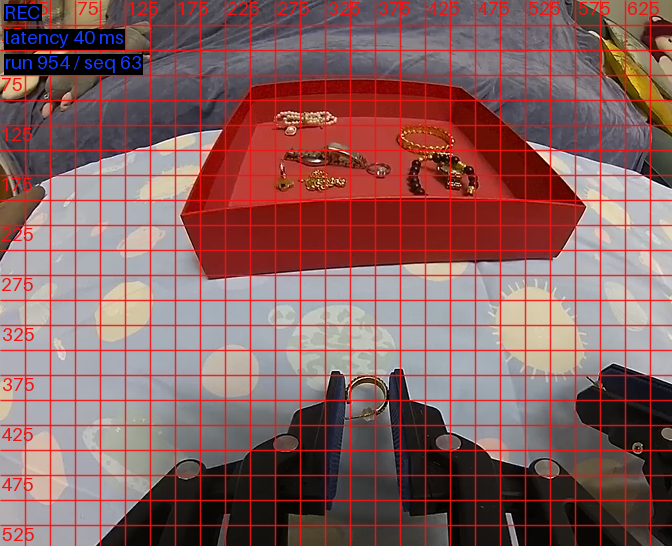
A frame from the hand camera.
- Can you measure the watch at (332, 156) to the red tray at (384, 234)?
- As the crow flies, the watch at (332, 156) to the red tray at (384, 234) is 128 millimeters.
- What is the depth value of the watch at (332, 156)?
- Looking through the camera, the watch at (332, 156) is about 267 millimeters away.
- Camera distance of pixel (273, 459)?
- The photo places pixel (273, 459) at a depth of 70 millimeters.
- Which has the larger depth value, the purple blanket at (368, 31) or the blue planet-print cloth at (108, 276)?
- Ranking the purple blanket at (368, 31) and the blue planet-print cloth at (108, 276) by depth, the farther comes out as the purple blanket.
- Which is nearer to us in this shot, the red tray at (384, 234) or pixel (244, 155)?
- Between the red tray at (384, 234) and pixel (244, 155), the one that comes first in depth is the red tray at (384, 234).
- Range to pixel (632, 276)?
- The distance from the camera to pixel (632, 276) is 191 millimeters.
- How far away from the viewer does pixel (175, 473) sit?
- The camera is separated from pixel (175, 473) by 62 millimeters.
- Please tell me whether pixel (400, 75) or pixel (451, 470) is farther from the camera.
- In this photo, of pixel (400, 75) and pixel (451, 470), the more distant one is pixel (400, 75).
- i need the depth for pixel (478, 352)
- The z-distance from the camera to pixel (478, 352) is 153 millimeters.
